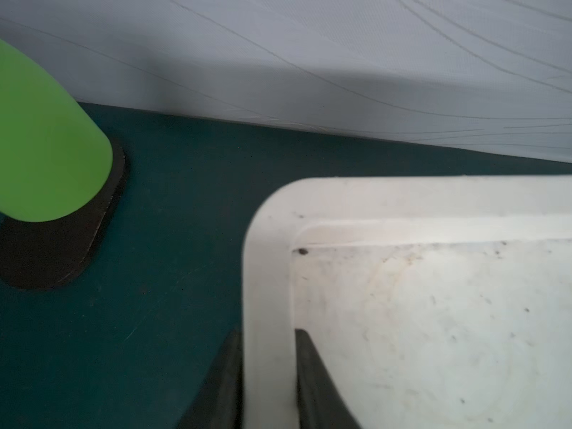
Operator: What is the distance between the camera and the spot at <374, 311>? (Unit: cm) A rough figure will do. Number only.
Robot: 11
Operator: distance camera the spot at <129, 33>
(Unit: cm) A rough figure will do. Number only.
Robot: 28
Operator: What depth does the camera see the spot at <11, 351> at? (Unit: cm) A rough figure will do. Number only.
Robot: 27
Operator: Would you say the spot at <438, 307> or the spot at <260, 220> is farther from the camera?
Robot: spot at <438, 307>
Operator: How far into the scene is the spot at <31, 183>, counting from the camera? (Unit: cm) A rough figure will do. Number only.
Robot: 14
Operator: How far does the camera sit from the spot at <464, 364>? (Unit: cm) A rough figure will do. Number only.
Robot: 11
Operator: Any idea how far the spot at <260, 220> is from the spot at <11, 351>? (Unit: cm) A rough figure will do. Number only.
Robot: 40
